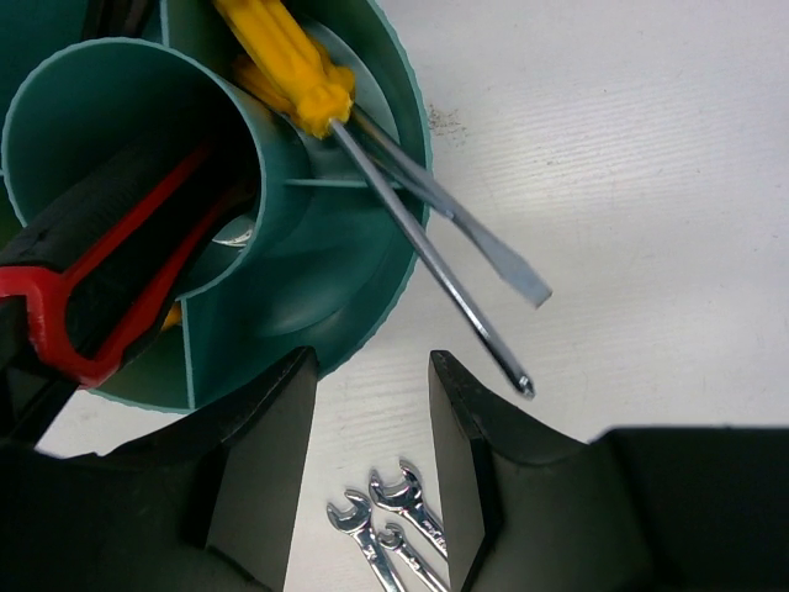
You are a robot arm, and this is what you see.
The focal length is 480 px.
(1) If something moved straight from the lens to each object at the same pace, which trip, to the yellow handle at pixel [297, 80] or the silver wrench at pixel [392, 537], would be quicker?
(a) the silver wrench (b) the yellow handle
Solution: b
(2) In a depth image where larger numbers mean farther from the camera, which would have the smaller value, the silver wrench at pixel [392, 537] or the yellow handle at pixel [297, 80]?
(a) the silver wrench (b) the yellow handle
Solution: b
